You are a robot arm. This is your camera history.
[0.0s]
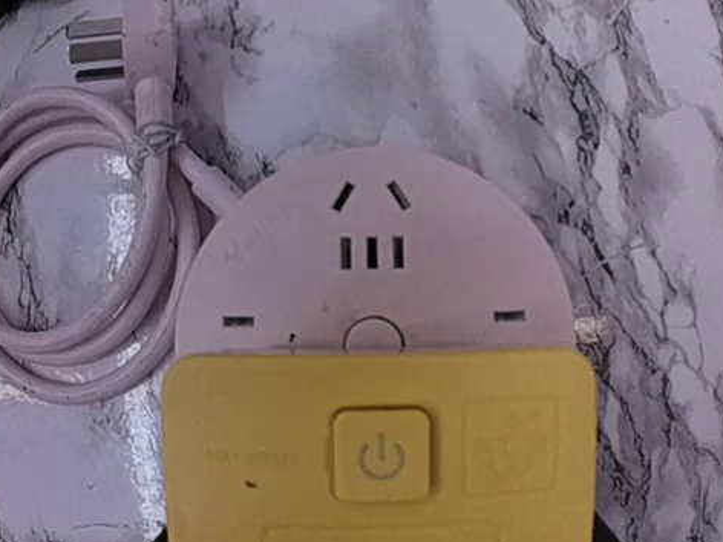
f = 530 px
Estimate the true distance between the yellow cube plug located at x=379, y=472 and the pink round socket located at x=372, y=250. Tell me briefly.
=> Around 2.9 inches.
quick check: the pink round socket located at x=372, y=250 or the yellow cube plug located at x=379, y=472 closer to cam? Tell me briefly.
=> The yellow cube plug is the nearer one.
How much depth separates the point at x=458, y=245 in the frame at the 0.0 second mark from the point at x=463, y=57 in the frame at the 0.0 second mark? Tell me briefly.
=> I'd say 1.5 inches.
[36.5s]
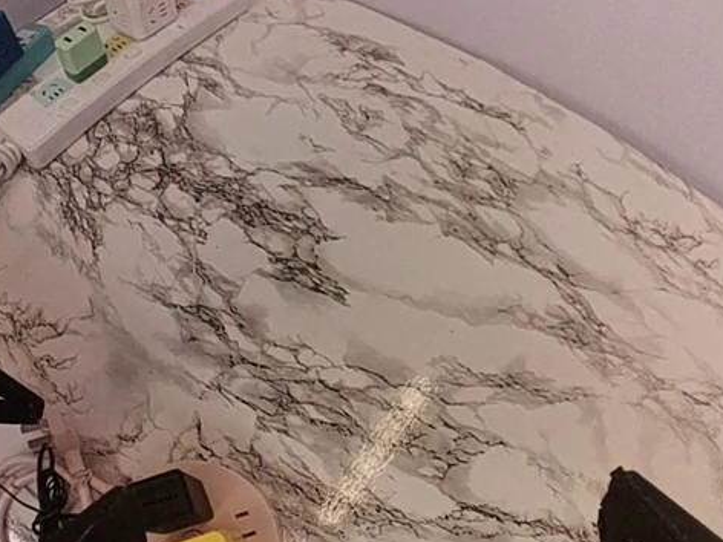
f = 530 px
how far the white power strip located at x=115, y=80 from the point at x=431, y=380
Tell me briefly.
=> My estimate is 15.4 inches.
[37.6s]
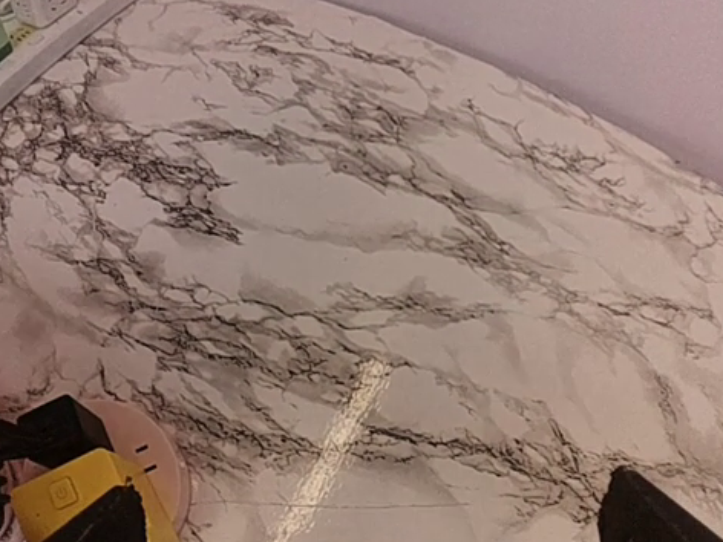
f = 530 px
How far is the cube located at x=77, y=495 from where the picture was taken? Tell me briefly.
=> Close to 7.9 inches.
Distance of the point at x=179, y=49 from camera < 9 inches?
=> No
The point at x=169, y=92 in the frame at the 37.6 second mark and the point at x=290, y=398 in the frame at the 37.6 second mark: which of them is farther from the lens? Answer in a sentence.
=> That would be the point at x=169, y=92 in the frame at the 37.6 second mark.
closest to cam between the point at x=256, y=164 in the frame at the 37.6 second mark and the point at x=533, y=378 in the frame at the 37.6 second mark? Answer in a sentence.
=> The closer one is the point at x=533, y=378 in the frame at the 37.6 second mark.
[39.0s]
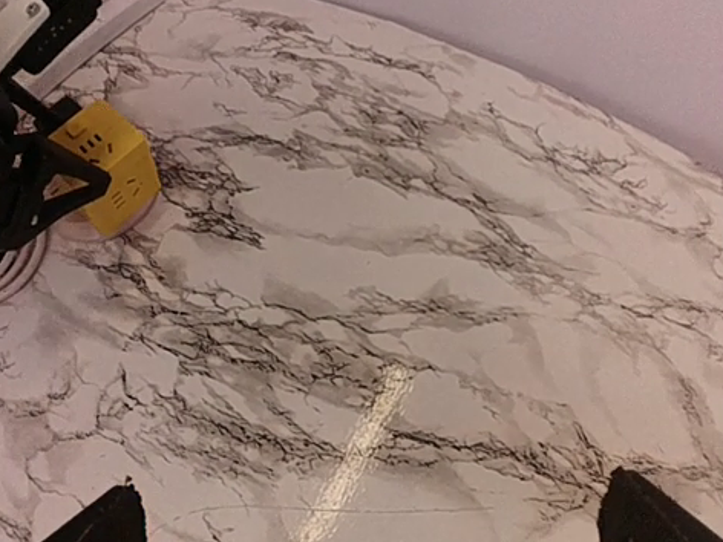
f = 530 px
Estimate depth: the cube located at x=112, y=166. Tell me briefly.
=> It's about 12.1 inches away.
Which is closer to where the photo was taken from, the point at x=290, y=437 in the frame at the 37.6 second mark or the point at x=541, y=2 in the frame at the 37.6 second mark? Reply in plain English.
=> The point at x=290, y=437 in the frame at the 37.6 second mark, I think.
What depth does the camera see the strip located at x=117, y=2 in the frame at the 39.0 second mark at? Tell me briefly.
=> Looks like 19.7 inches.
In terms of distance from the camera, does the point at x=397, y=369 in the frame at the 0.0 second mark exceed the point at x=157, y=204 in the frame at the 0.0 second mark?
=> No
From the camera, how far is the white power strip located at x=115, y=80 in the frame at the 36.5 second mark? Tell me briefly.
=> The depth is 17.5 inches.
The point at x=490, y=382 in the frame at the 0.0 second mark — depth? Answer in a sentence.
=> The camera is 2.6 inches from the point at x=490, y=382 in the frame at the 0.0 second mark.
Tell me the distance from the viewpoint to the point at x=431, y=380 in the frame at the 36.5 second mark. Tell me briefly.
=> Depth: 14.2 inches.
